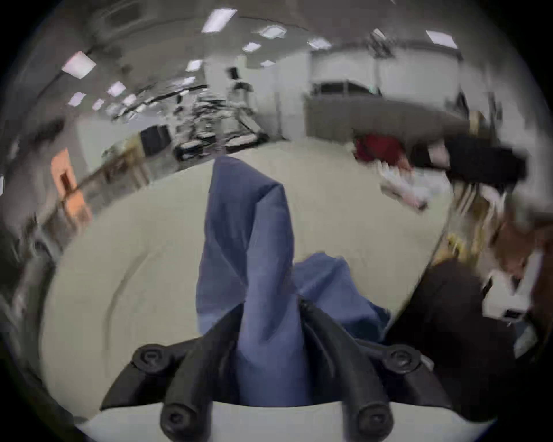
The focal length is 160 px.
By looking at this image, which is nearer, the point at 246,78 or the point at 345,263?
the point at 345,263

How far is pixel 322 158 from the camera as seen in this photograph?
716 mm

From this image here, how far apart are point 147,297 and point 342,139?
1.164 meters

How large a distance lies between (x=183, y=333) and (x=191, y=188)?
57.9 centimetres

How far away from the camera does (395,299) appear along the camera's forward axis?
0.204 meters

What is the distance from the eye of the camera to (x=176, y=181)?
750mm

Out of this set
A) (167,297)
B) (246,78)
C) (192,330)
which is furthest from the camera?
(246,78)

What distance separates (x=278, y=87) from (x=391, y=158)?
3002mm

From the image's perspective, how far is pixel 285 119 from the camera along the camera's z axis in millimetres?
2811

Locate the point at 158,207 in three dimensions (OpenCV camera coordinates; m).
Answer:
(-0.469, -0.055, 0.540)

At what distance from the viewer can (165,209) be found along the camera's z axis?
517 millimetres

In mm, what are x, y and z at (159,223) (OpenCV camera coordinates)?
(-385, 7, 448)

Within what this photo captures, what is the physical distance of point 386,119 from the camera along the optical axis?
593mm

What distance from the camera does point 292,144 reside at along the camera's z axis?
0.979m

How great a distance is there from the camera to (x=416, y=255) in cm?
25.5

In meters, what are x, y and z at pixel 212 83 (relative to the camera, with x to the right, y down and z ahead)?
(-2.156, -4.633, 3.917)

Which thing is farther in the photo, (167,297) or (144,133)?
(144,133)

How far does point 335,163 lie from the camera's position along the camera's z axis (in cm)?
65.0

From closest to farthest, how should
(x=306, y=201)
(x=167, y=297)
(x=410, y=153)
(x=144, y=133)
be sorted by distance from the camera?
(x=167, y=297)
(x=306, y=201)
(x=410, y=153)
(x=144, y=133)

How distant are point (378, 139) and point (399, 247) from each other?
606 millimetres

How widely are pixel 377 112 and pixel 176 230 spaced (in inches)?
40.04

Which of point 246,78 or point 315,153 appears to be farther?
point 246,78

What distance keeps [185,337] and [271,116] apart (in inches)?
150.60
